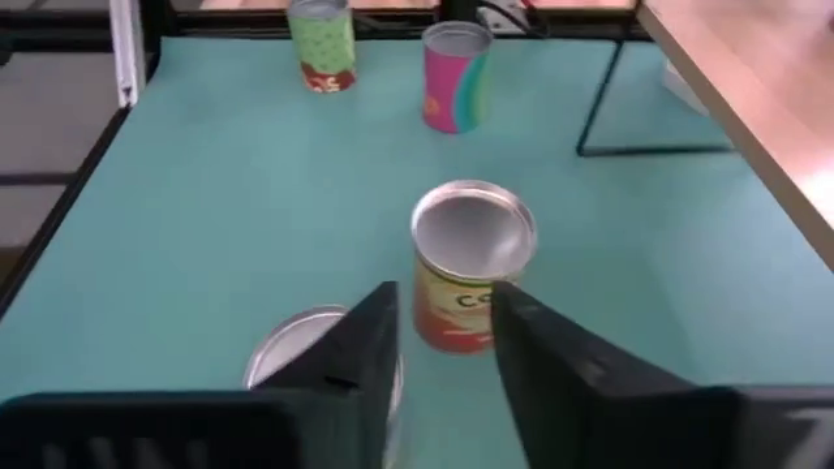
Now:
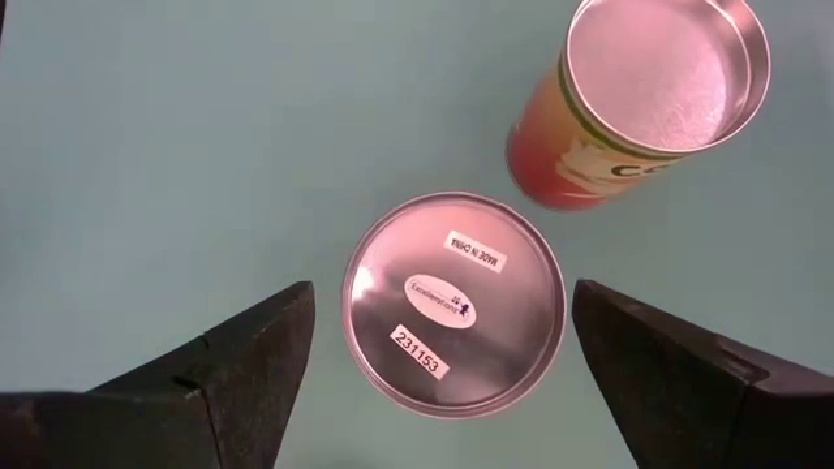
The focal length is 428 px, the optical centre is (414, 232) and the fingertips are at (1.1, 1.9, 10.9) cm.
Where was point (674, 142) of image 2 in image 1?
[485, 274]
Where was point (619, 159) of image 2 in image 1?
[456, 290]
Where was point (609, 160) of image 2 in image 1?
[451, 293]
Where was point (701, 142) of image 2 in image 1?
[503, 266]
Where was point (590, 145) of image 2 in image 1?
[435, 282]
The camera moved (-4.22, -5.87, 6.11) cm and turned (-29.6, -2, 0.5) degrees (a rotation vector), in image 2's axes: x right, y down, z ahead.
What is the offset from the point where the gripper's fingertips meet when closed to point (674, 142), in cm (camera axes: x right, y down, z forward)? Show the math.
Match in image 1: (485, 274)
Lens distortion: small
Corrected for the turn = (485, 274) rotated by (29.6, 2, -0.5) degrees = (507, 40)
Disparity in x = 507 − 674 = -167 px
Pixels from centre = 507 − 414 = 93 px
Depth = (focal length × move right − pixels from centre × move ahead) ÷ disparity = (428 × (-4.22) − 93 × 6.11) ÷ (-167) = (-1806.16 − 568.23) ÷ (-167) = -2374.39 ÷ (-167) = 14.2 cm
Right of the camera = (x − centre x) × depth ÷ focal length = (674 − 414) × 14.2 ÷ 428 = 8.6 cm
Down from the camera = (y − centre y) × depth ÷ focal length = (142 − 232) × 14.2 ÷ 428 = -3.0 cm
Offset = (right, down, depth) − fingertips = (8.6, -3.0, 14.2) − (1.1, 1.9, 10.9) = (7.5, -4.9, 3.3) cm
Would closing now pinch that exact spot? no
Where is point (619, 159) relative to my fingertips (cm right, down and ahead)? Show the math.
Match in image 1: (456, 290)
Lens distortion: small
Corrected for the turn = (456, 290) rotated by (29.6, 2, -0.5) degrees = (474, 59)
Disparity in x = 474 − 619 = -145 px
Pixels from centre = 474 − 414 = 60 px
Depth = (focal length × move right − pixels from centre × move ahead) ÷ disparity = (428 × (-4.22) − 60 × 6.11) ÷ (-145) = (-1806.16 − 366.6) ÷ (-145) = -2172.76 ÷ (-145) = 15.0 cm
Right of the camera = (x − centre x) × depth ÷ focal length = (619 − 414) × 15.0 ÷ 428 = 7.2 cm
Down from the camera = (y − centre y) × depth ÷ focal length = (159 − 232) × 15.0 ÷ 428 = -2.6 cm
Offset = (right, down, depth) − fingertips = (7.2, -2.6, 15.0) − (1.1, 1.9, 10.9) = (6.1, -4.5, 4.1) cm
Would closing now pinch that exact spot? no
